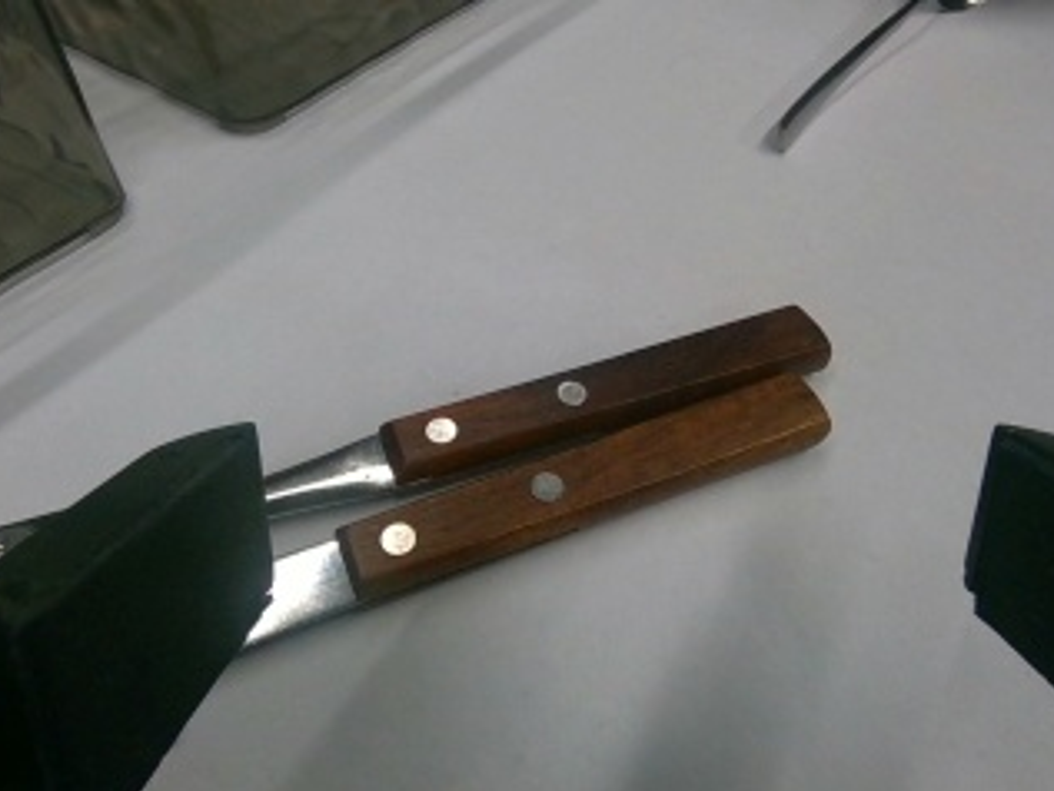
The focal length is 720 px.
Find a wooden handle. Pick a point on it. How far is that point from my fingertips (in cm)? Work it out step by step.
Where the fingertips would meet: at (613, 446), depth ≈ 11.4 cm
Wooden handle: at (533, 503), depth ≈ 13.0 cm
Forward = object depth - fingertip depth = 13.0 - 11.4 = 1.6 cm
Right of the fingertips ≈ -1.3 cm
Down from the fingertips ≈ 1.1 cm
Straight-line distance = sqrt(forward^2 + right^2 + down^2) = sqrt(1.6^2 + (-1.3)^2 + 1.1^2) = 2.3 cm
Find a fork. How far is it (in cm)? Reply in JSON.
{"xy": [467, 437], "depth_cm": 13.7}
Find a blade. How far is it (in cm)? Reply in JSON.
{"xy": [310, 593], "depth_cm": 12.1}
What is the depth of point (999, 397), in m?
0.172
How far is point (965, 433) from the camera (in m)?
0.164
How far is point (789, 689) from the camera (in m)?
0.125
